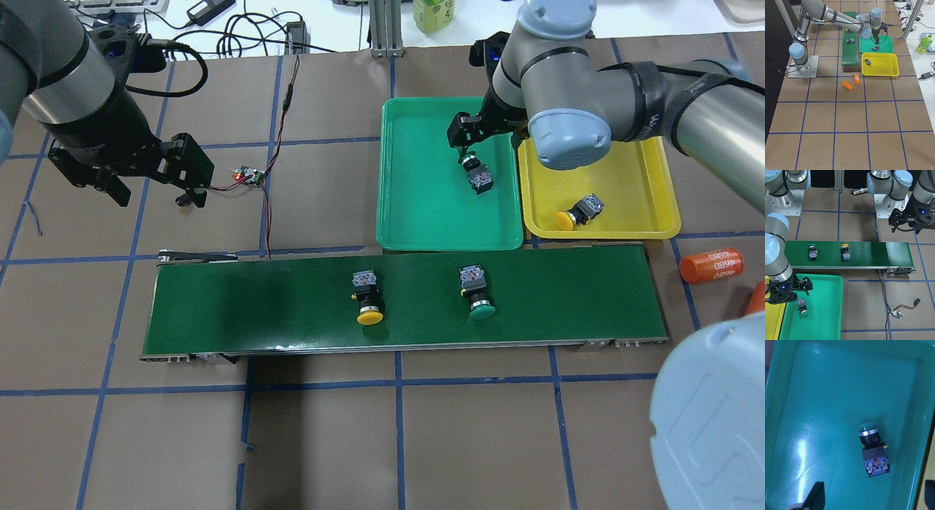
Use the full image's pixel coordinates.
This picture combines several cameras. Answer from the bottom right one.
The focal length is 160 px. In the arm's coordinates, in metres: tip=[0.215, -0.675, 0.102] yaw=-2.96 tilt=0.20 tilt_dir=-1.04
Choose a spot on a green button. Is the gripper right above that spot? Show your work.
Green button: pixel (872, 449)
Where the gripper would land: (873, 470)
Offset right in the image ≈ 0.000 m
Offset up in the image ≈ 0.028 m
Image right, in the arm's axes = (cos(yaw), sin(yaw)) = (cos(-2.96), sin(-2.96)) = (-0.984, -0.181)
Image up, in the arm's axes = (-sin(yaw), cos(yaw)) = (0.181, -0.984)
Move = offset right × image right + offset up × image up = 0.000 × (-0.984, -0.181) + 0.028 × (0.181, -0.984) = (0.005, -0.028) m
New position = tip + move = (0.215, -0.675) + (0.005, -0.028) = (0.220, -0.703) m
Distance to move = √(0.005² + (-0.028)²) = 0.028 m
Lined up (within 0.02 m)? 0.028 ≥ 0.02, so no
